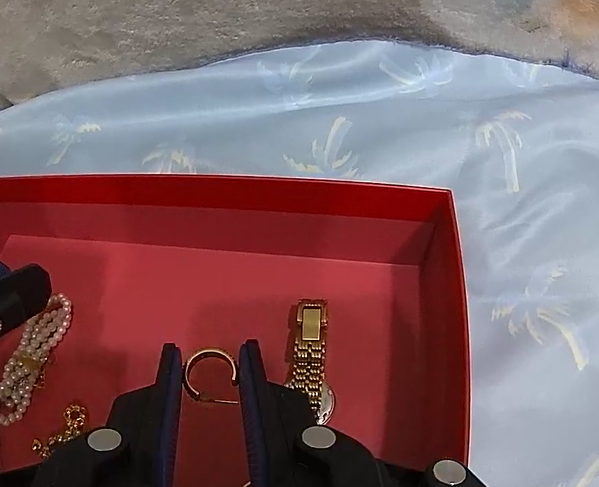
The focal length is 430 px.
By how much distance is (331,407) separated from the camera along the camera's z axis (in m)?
0.16

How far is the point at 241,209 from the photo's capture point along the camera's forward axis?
18.3 cm

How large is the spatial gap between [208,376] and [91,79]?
246mm

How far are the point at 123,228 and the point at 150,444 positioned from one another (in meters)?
0.15

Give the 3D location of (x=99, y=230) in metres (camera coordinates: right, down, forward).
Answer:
(-0.101, -0.007, 0.202)

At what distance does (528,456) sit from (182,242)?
0.602 feet

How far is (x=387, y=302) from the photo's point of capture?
0.18m

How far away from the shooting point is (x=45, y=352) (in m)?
0.17

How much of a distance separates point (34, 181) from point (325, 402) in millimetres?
168

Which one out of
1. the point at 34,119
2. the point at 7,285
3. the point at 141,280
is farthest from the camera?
the point at 34,119

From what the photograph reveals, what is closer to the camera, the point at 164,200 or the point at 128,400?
the point at 128,400

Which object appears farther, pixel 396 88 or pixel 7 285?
pixel 396 88

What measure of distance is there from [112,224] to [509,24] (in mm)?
260

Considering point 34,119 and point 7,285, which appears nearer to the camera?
point 7,285

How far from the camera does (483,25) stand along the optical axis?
22.4 centimetres

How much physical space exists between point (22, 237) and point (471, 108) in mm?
264

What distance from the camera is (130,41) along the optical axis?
0.26 meters

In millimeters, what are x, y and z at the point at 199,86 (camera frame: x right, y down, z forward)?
(-59, -97, 246)

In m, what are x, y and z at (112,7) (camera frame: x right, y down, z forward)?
(-0.114, -0.157, 0.229)

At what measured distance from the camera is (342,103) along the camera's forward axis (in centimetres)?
23.3

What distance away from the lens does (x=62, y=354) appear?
0.17 metres

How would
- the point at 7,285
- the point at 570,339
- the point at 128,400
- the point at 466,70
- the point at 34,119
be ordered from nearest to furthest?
the point at 128,400
the point at 7,285
the point at 570,339
the point at 466,70
the point at 34,119

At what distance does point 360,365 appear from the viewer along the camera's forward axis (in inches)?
6.58
